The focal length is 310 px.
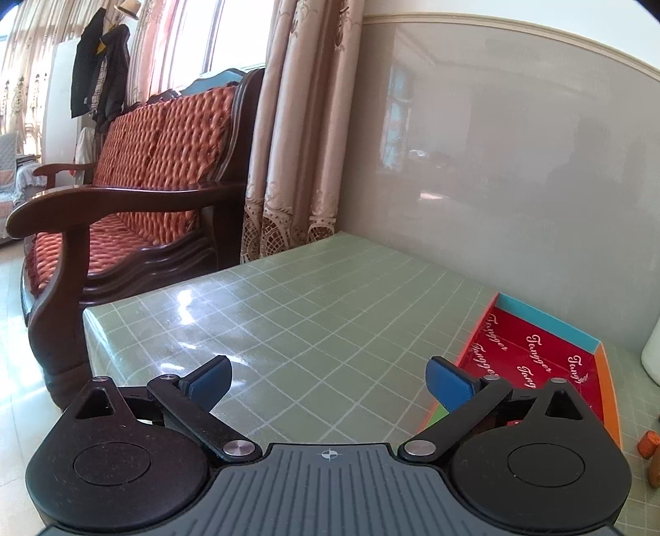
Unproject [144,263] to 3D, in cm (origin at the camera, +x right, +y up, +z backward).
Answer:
(-42.0, 5.0, -60.8)

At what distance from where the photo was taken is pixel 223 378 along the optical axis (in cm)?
12.1

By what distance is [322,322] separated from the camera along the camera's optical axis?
0.335 meters

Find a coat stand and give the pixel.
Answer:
[105,66]

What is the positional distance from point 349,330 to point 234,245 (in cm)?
51.0

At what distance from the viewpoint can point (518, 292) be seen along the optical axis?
1.680 feet

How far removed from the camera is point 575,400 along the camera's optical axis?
2.75 inches

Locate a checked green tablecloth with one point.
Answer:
(314, 297)

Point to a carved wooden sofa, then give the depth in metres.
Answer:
(136,194), 0.484 metres

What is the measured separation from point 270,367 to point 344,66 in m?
0.587

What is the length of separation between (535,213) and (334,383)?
1.555 ft

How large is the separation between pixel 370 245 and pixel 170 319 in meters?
0.419

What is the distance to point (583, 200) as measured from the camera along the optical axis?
1.282 feet

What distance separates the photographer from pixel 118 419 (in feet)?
0.200

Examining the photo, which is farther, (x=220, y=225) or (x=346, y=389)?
(x=220, y=225)

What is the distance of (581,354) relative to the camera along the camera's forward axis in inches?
11.15

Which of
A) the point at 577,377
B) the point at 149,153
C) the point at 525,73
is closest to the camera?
the point at 577,377

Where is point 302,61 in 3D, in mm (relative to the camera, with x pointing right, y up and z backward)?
(-53, 449, -499)

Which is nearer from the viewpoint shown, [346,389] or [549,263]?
[346,389]

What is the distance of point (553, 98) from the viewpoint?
1.204 ft
